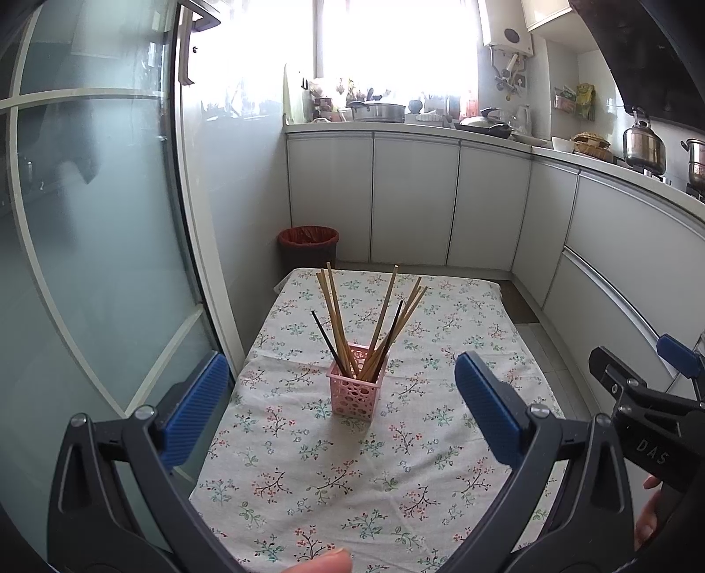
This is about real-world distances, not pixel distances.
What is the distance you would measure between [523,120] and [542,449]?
1.892 m

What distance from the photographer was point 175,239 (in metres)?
0.372

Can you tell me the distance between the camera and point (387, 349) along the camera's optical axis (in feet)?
1.235

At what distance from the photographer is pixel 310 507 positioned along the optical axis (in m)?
0.254

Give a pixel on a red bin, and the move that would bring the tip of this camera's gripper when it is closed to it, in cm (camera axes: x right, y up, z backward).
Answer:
[309,247], offset (-12.0, 15.2, -91.2)

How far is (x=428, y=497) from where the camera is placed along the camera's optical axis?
10.26 inches

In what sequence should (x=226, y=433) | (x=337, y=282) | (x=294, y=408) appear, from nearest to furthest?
(x=226, y=433) < (x=294, y=408) < (x=337, y=282)

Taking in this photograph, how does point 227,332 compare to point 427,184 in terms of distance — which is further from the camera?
point 427,184

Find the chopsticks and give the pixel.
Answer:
[383, 317]

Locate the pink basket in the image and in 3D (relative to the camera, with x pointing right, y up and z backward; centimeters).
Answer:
(355, 388), at (2.1, -15.5, -35.8)

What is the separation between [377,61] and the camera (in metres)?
1.365

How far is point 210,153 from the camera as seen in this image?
1.906 ft

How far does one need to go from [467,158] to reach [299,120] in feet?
2.766

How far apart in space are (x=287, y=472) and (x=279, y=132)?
3.861 feet

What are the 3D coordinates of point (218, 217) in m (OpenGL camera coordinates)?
(-0.330, 0.162, -0.674)

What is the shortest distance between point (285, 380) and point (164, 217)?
345mm

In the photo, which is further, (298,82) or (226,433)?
(298,82)

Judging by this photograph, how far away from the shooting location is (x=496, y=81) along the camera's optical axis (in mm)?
1204

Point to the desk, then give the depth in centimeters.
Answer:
[309, 476], 30.0 centimeters

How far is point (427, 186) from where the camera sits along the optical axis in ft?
3.785

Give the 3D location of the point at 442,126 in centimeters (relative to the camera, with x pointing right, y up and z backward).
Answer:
(59.6, 88.4, -132.6)
